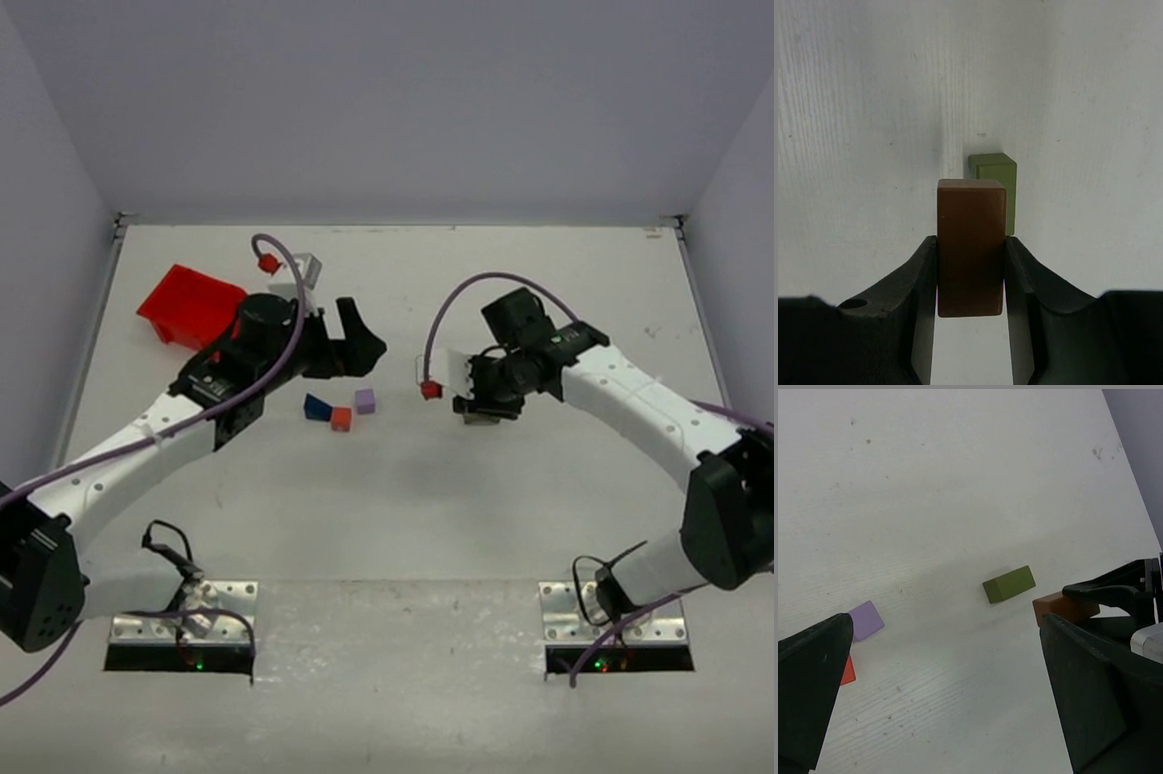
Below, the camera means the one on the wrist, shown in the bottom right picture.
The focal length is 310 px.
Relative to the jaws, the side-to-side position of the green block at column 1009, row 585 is 7.2 centimeters right.
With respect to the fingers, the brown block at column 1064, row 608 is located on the right.
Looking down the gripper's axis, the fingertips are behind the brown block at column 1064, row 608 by 12.2 centimeters.
